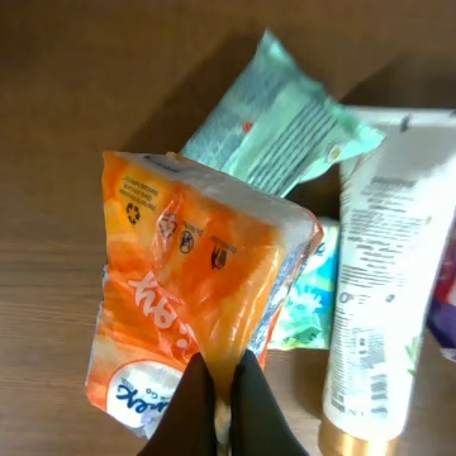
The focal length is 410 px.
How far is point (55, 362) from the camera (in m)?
0.261
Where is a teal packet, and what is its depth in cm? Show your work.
Position in the image: (279, 132)
Edge pixels: (226, 93), (328, 166)
Span in the image = √((328 − 226)² + (166 − 93)²) = 125 px
Real span ≈ 6.7 cm
Depth = focal length × real span ÷ span in the image = 410 × 6.7 ÷ 125 = 22.0 cm
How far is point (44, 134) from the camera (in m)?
0.237
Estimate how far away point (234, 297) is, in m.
0.083
